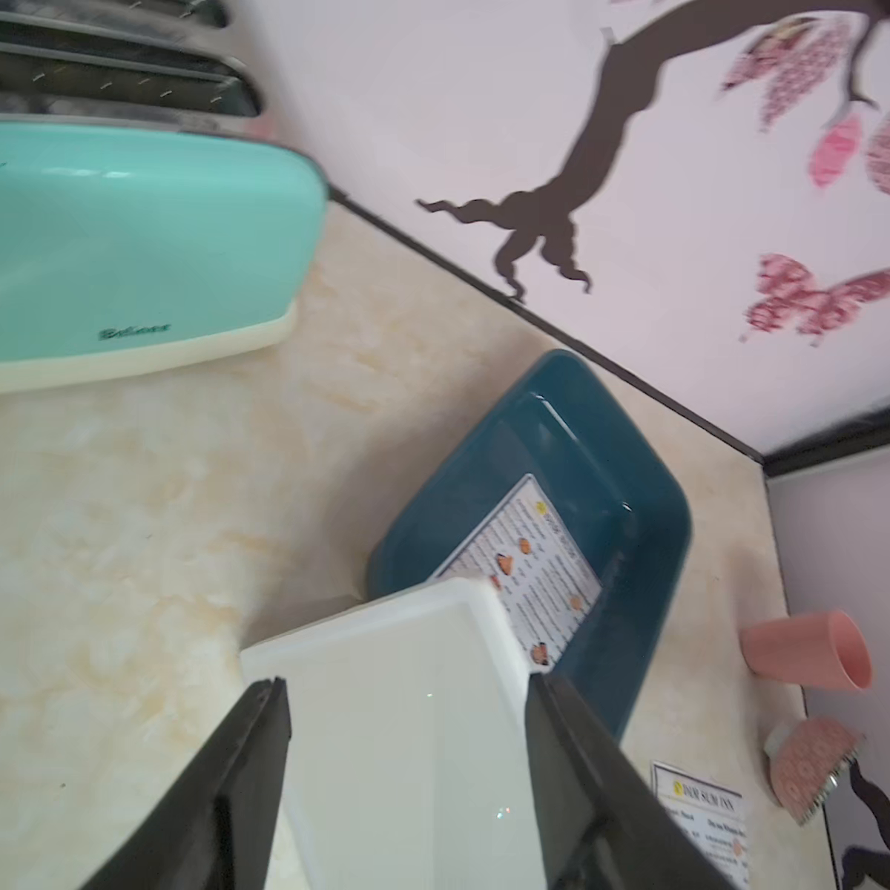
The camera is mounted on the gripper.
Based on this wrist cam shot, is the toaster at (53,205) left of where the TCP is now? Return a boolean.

True

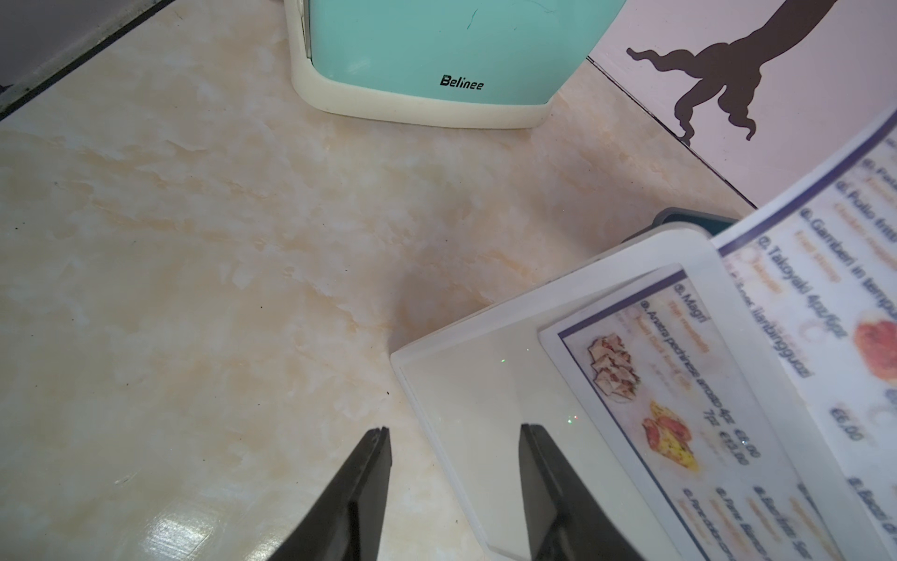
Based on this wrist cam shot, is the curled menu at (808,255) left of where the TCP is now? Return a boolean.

False

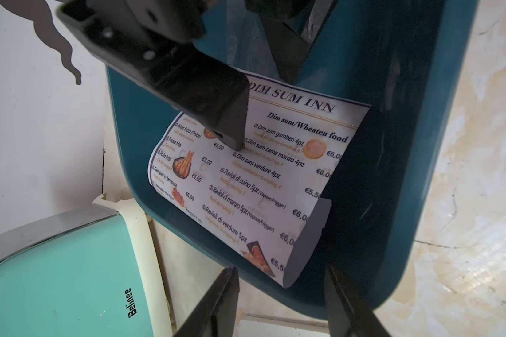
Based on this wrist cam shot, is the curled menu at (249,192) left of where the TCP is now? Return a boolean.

True

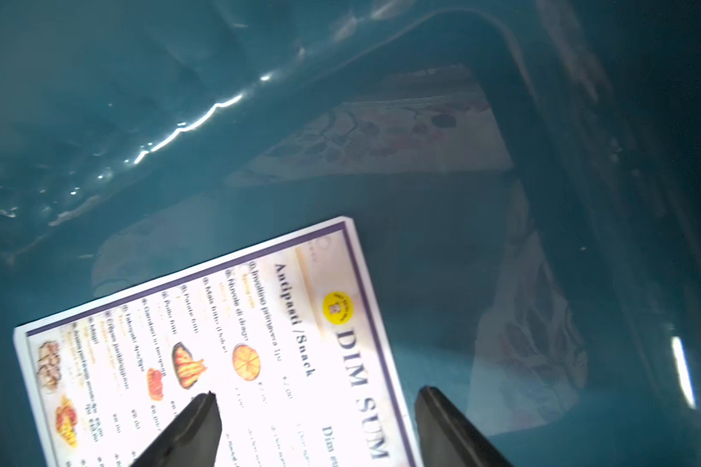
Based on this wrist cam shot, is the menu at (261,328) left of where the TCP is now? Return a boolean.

True

